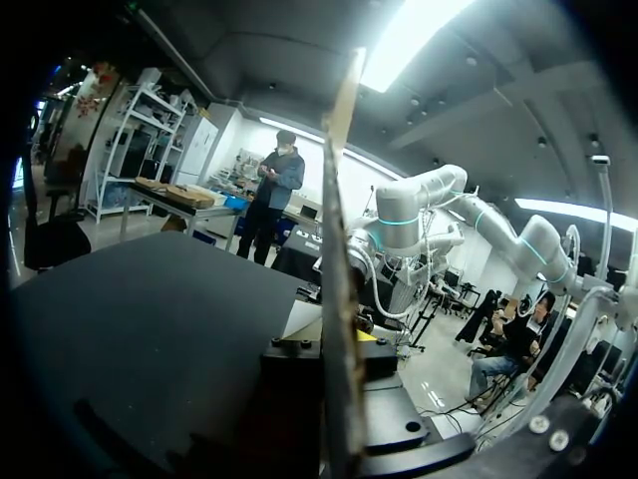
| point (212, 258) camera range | 0.57 m |
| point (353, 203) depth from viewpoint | 4.70 m |
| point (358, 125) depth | 3.98 m |
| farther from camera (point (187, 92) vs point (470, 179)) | Point (470, 179) |
